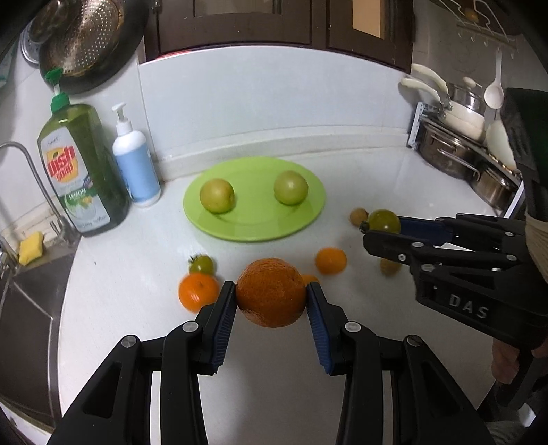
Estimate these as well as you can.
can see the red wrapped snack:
no
pixel of the green plate:
(254, 228)
depth reading for the surface at (113, 193):
27 cm
the surface at (252, 324)-the white pump bottle closer to camera:
the surface at (252, 324)
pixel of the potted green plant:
not in view
distance from camera to the surface at (246, 360):
16 cm
small green fruit position in the image:
(202, 263)
